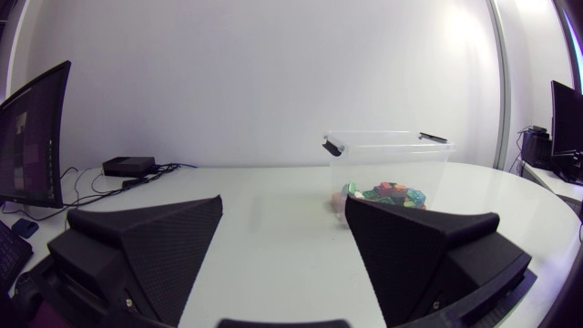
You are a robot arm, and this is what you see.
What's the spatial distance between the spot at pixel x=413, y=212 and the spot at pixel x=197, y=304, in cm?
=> 28.4 centimetres.
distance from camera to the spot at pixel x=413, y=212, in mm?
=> 62 millimetres.
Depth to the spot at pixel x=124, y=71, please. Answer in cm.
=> 70.3 centimetres.
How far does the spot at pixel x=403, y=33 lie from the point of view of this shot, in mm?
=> 700 millimetres.
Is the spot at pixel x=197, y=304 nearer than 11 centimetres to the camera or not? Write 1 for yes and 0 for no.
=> 0
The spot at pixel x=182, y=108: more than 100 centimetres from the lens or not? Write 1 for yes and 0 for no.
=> 0
